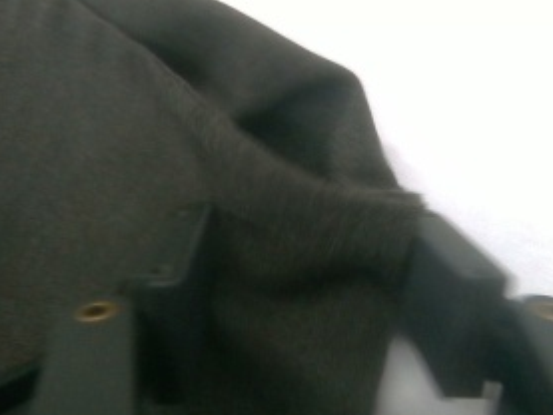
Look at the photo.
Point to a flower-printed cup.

The camera can't see the flower-printed cup from here.

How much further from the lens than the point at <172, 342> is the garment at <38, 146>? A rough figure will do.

5 centimeters.

